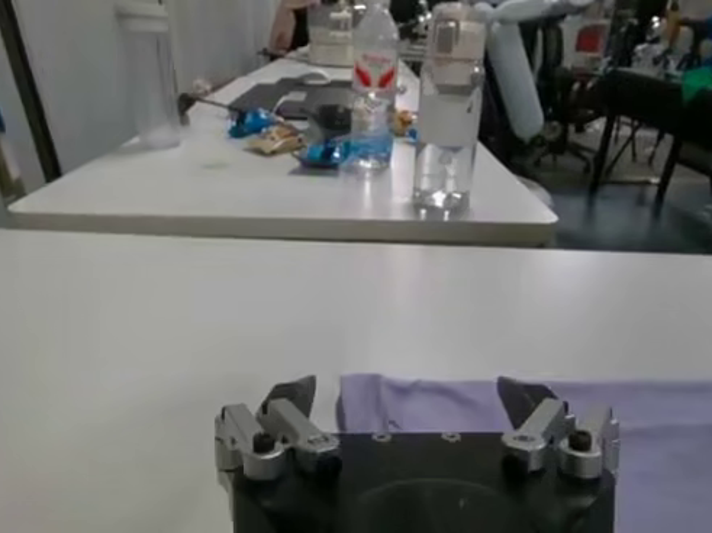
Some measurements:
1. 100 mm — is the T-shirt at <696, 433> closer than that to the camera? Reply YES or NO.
NO.
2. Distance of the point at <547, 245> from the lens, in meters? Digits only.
0.508
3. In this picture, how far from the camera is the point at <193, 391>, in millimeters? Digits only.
282
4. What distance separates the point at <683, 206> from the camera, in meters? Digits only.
2.721
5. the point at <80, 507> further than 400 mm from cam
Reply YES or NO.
NO.
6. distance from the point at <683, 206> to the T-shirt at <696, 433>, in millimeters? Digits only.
3069
